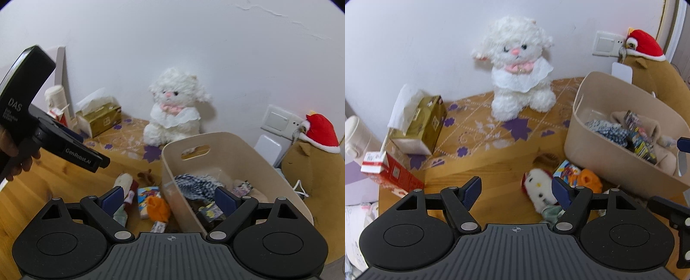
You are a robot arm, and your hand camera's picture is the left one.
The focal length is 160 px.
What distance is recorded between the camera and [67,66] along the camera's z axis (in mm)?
499

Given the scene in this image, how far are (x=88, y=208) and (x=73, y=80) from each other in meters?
0.675

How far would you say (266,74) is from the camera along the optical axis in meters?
0.366

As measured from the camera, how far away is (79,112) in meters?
0.455

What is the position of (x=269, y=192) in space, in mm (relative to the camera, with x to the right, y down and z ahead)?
(210, 87, 294)

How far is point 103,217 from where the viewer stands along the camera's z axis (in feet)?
0.224

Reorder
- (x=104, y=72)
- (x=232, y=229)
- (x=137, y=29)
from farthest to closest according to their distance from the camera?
(x=104, y=72) → (x=137, y=29) → (x=232, y=229)

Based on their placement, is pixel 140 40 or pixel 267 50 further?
pixel 140 40

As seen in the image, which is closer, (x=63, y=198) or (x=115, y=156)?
(x=63, y=198)

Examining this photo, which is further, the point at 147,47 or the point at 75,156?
the point at 147,47

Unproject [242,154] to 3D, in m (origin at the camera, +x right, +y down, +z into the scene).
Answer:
(0.165, 0.006, 0.353)

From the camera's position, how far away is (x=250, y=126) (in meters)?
0.486

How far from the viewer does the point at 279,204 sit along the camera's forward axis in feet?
0.240

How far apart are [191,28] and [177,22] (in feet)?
0.142

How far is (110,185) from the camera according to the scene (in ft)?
1.155

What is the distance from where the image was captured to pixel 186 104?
1.301 feet

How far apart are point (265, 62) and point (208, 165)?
336 millimetres

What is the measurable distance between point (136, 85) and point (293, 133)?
56.3cm

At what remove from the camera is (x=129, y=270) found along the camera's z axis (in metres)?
0.039

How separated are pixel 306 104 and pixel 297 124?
7.8 cm

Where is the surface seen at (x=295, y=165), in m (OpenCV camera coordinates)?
(0.369, 0.039, 0.379)

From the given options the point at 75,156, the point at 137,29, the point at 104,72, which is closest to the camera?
the point at 75,156

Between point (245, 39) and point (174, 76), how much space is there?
0.232m
